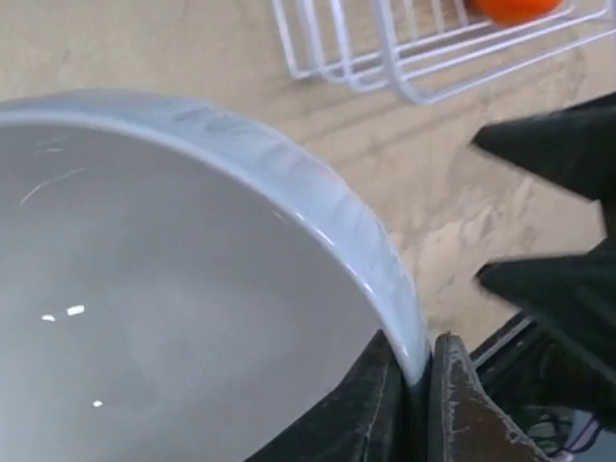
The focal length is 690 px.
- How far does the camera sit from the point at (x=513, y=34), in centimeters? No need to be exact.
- 57 centimeters
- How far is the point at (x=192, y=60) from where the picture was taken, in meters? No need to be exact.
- 0.39 meters
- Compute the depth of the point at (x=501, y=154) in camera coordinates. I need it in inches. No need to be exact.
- 12 inches
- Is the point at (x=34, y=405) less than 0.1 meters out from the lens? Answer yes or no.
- no
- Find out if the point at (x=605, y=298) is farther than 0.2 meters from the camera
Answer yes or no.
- yes
